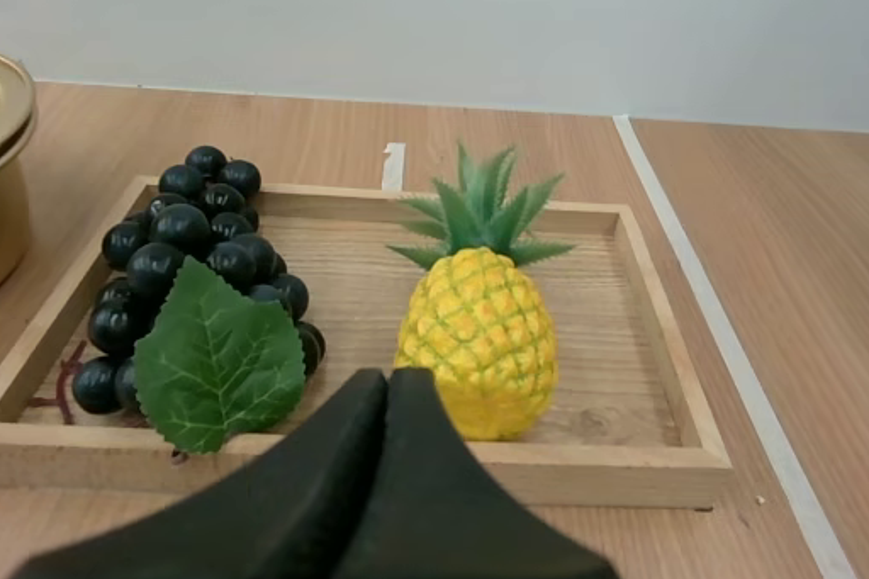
To bring the green leaf @ (221, 359) to the small yellow pineapple @ (477, 335), is the motion to the right or to the left in the image?
right
Is the green leaf @ (221, 359) narrow enough for the robot's fingers, which open to 2 cm? Return a boolean.
false
